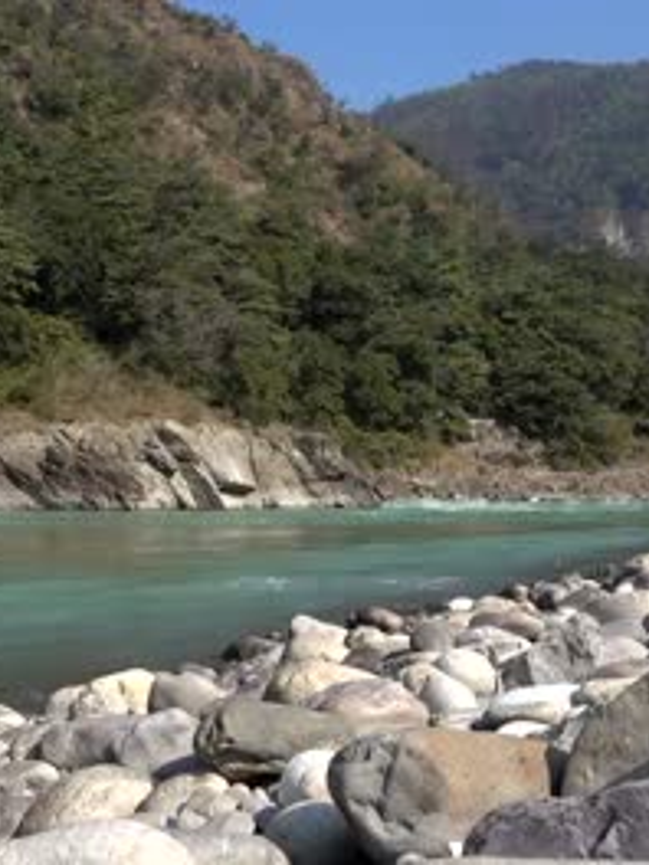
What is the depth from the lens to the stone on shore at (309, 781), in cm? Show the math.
Edge pixels: (274, 788), (329, 788)
Physical size parallel to the image plane ≈ 23.3 cm
Apparent size = 329 - 274 = 55 px
Focal length ≈ 1520 px
Depth = focal length × physical size / apparent size = 1520 × 23.3 / 55 = 643.9 cm
